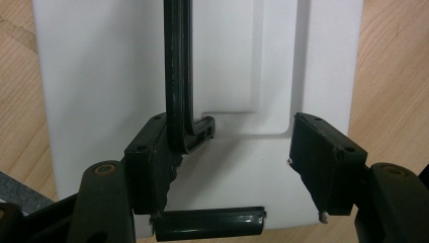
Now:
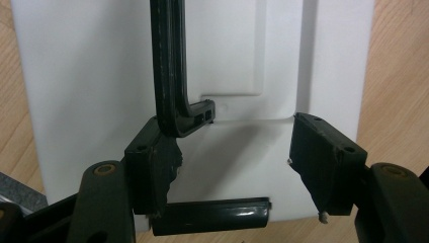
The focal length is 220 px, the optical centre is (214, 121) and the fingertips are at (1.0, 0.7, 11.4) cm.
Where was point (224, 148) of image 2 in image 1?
[223, 160]
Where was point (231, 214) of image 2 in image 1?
[228, 221]
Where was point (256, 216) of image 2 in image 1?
[252, 223]
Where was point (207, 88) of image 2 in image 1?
[208, 106]
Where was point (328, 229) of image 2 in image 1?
[321, 237]
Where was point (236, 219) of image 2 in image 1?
[233, 226]
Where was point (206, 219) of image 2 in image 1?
[206, 226]
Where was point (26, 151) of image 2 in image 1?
[40, 160]
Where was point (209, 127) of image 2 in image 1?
[210, 141]
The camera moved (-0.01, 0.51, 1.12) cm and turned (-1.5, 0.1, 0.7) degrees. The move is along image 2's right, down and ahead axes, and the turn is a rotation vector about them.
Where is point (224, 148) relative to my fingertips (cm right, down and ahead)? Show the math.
Same point in image 1: (223, 160)
Lens distortion: small
Without the rotation = (223, 160) rotated by (1.5, -0.1, -0.7) degrees = (223, 154)
Shift in y = 154 − 148 = 6 px, too small to triangulate
Depth ≈ 12.6 cm
Right of the camera = (x − centre x) × depth / focal length = (224 − 214) × 12.6 / 220 = 0.6 cm
Down from the camera = (y − centre y) × depth / focal length = (148 − 121) × 12.6 / 220 = 1.5 cm
From the fingertips = (right, down, depth) − fingertips = (0.6, 1.5, 12.6) − (1.0, 0.7, 11.4) = (-0.4, 0.8, 1.2) cm
Between the fingers? maybe
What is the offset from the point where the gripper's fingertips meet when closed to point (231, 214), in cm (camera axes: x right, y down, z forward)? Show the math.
Same point in image 1: (228, 221)
Lens distortion: small
Without the rotation = (228, 221) rotated by (1.5, -0.1, -0.7) degrees = (229, 214)
Shift in x = 229 − 231 = -2 px, too small to triangulate
Depth ≈ 12.8 cm
Right of the camera = (x − centre x) × depth / focal length = (231 − 214) × 12.8 / 220 = 1.0 cm
Down from the camera = (y − centre y) × depth / focal length = (214 − 121) × 12.8 / 220 = 5.4 cm
From the fingertips = (right, down, depth) − fingertips = (1.0, 5.4, 12.8) − (1.0, 0.7, 11.4) = (0.0, 4.7, 1.4) cm
Between the fingers? no
